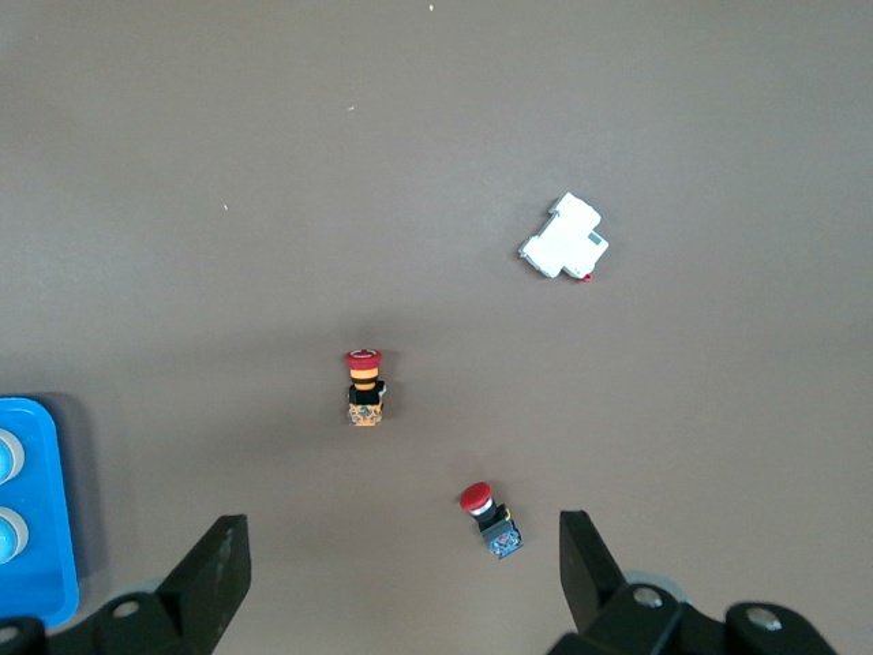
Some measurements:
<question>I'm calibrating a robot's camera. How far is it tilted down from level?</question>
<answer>82°</answer>
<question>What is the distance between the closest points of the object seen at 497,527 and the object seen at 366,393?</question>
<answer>12 centimetres</answer>
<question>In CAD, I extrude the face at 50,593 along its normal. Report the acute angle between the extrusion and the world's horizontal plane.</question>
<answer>47°</answer>
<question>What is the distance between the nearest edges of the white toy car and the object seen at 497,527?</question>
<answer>24 centimetres</answer>
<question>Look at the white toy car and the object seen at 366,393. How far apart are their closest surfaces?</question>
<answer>18 centimetres</answer>
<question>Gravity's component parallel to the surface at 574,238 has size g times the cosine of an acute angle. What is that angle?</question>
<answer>90°</answer>
